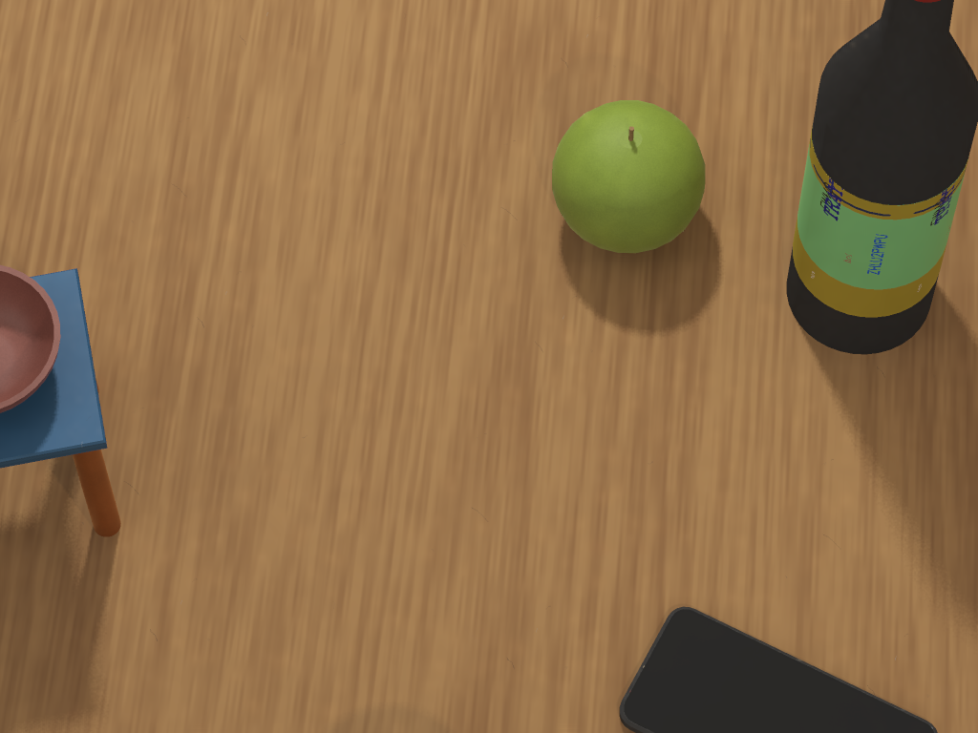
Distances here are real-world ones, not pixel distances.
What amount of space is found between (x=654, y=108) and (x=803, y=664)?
29.9cm

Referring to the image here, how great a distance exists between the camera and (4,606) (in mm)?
1487

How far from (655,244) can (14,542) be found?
1.181 ft

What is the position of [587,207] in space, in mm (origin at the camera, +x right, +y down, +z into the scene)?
(50, -81, 1530)

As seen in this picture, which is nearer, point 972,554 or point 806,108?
point 972,554

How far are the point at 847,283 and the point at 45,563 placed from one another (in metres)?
0.424

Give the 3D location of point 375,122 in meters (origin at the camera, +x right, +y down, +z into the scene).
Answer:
(-0.061, -0.132, 1.618)

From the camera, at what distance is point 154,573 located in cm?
149.5

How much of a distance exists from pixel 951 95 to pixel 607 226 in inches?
8.92

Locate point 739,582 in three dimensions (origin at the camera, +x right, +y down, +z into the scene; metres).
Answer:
(0.125, 0.108, 1.490)

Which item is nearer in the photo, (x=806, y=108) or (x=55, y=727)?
(x=55, y=727)

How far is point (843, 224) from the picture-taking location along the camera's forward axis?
4.745ft

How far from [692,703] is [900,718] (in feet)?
0.329

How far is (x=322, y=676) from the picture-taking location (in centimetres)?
146.8

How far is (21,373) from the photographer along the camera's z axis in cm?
142.1

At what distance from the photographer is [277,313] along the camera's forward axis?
1.563 meters

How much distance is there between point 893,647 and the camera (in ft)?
4.834

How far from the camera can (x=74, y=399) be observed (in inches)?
55.85

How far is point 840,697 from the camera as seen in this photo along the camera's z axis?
1453mm

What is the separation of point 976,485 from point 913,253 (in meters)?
0.132
